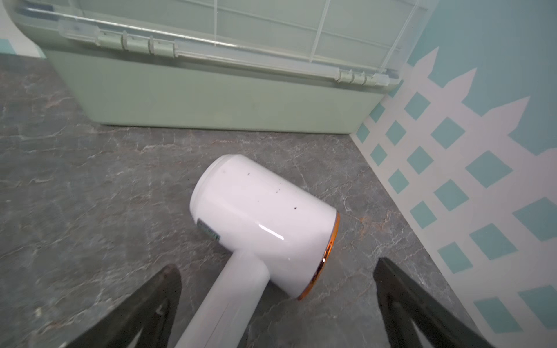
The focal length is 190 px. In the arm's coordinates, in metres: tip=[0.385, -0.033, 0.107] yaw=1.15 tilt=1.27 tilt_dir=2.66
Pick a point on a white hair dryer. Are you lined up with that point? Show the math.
White hair dryer: at (275, 226)
Going straight down, the gripper lands at: (256, 309)
Offset right in the picture ≈ 0.005 m
Offset up in the picture ≈ 0.042 m
Picture right, in the arm's axes = (cos(yaw), sin(yaw)) = (cos(1.15), sin(1.15)) = (0.408, 0.913)
Picture up, in the arm's axes = (-sin(yaw), cos(yaw)) = (-0.913, 0.408)
Move = offset right × picture right + offset up × picture up = 0.005 × (0.408, 0.913) + 0.042 × (-0.913, 0.408) = (-0.036, 0.022) m
Goal = tip + move = (0.385, -0.033) + (-0.036, 0.022) = (0.349, -0.011) m
Distance to move = √((-0.036)² + 0.022²) = 0.042 m
Lined up (within 0.02 m)? 0.042 ≥ 0.02, so no
